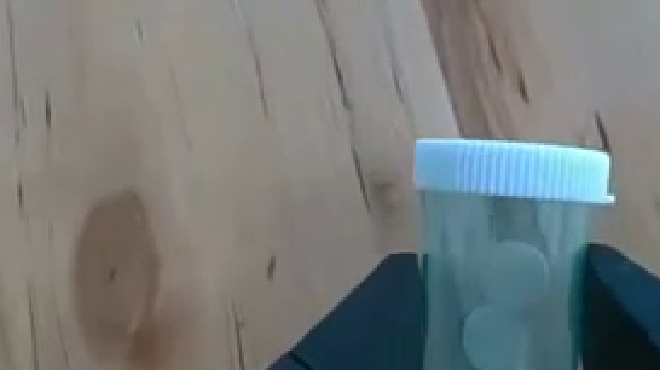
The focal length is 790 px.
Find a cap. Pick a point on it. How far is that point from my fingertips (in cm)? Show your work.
Where the fingertips would meet: pixel (508, 280), depth ~ 10.9 cm
Cap: pixel (513, 168), depth ~ 9.5 cm
Forward = object depth - fingertip depth = 9.5 - 10.9 = -1.4 cm
Right of the fingertips ~ -0.1 cm
Down from the fingertips ~ -1.6 cm
Total distance = sqrt(forward**2 + right**2 + down**2) = sqrt((-1.4)**2 + (-0.1)**2 + (-1.6)**2) = 2.1 cm
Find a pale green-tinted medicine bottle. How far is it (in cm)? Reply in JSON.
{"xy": [494, 320], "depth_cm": 9.9}
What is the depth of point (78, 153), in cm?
14.2
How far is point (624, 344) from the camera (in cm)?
8.3
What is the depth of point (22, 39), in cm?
14.9
